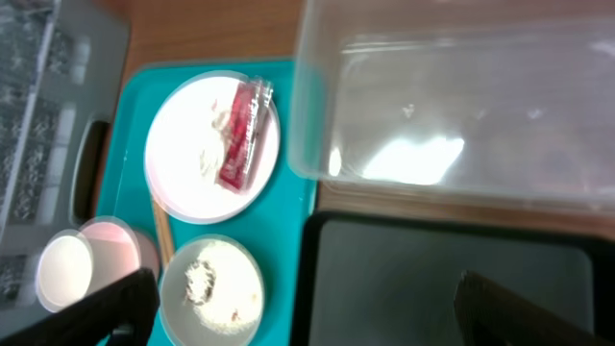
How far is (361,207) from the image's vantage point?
1.117ft

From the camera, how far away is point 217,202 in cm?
38.4

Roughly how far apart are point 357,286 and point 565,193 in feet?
0.708

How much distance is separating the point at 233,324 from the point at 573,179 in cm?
37.5

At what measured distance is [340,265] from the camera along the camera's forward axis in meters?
0.333

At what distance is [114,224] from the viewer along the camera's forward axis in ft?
1.215

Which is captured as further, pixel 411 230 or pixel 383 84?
pixel 383 84

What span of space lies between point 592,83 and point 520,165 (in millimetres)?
104

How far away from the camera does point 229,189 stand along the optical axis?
0.374 meters

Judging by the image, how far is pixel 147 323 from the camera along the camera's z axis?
0.089m

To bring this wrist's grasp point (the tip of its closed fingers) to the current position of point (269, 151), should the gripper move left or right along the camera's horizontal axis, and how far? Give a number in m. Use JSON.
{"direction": "left", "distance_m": 0.041}

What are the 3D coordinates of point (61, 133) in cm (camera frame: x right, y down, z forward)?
(-31.9, -5.1, 40.6)

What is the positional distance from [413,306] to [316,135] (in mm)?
203

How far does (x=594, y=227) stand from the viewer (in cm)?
28.0

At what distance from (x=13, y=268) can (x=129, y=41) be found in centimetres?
35.3

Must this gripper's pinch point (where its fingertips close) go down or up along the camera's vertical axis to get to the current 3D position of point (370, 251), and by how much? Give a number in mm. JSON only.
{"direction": "down", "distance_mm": 49}

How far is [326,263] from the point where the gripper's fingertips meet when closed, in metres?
0.252

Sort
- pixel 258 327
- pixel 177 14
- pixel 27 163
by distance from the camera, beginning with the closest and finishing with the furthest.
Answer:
1. pixel 258 327
2. pixel 27 163
3. pixel 177 14

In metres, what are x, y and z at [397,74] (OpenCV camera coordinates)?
(0.106, -0.111, 0.355)

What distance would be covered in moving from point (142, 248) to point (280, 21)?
340 mm

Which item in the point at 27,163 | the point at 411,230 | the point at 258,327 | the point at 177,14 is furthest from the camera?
the point at 177,14

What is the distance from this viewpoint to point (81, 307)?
6.8 centimetres

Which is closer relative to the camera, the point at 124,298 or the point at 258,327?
the point at 124,298

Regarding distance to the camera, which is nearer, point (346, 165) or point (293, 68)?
point (346, 165)

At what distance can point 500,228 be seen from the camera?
0.976 feet

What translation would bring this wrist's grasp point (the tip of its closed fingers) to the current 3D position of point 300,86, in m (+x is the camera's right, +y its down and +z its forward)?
(-0.004, -0.111, 0.183)

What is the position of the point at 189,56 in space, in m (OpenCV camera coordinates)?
(-0.168, -0.169, 0.455)
